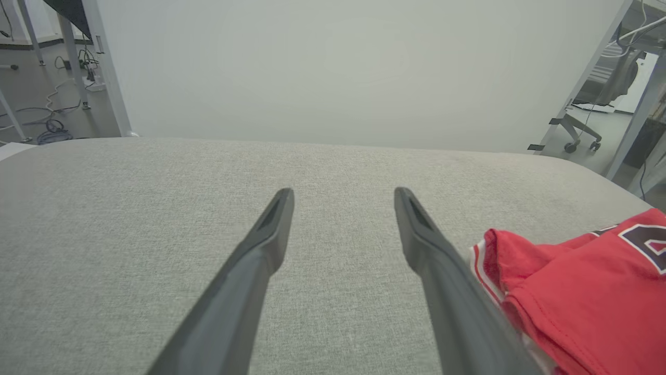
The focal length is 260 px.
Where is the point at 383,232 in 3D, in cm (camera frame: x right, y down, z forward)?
(5.3, 5.5, 26.0)

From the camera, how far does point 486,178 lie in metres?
0.393

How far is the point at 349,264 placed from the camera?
0.734 feet

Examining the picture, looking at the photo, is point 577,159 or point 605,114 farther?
point 605,114

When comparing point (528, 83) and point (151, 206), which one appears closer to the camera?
point (151, 206)

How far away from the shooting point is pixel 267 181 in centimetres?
30.8

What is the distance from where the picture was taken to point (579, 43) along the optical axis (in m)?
0.616

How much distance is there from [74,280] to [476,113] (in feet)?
2.744

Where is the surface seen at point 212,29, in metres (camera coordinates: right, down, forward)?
(-0.244, -0.303, 0.508)

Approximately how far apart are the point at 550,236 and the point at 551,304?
0.135 meters

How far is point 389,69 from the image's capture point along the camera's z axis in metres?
0.600

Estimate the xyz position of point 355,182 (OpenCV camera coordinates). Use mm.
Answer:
(30, 5, 331)

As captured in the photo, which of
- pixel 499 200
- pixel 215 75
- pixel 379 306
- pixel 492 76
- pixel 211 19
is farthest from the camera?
pixel 492 76

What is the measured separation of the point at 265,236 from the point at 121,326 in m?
0.166

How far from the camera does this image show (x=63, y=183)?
0.875 feet

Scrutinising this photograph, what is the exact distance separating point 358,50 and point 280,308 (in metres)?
0.549

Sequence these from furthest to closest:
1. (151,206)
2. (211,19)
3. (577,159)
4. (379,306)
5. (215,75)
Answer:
(577,159)
(215,75)
(211,19)
(151,206)
(379,306)

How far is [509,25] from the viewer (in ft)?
1.882

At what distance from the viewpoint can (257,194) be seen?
285mm

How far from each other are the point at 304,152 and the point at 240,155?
0.093 metres

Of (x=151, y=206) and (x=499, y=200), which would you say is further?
(x=499, y=200)

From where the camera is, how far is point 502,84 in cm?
66.0

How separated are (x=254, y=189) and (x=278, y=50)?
15.23 inches
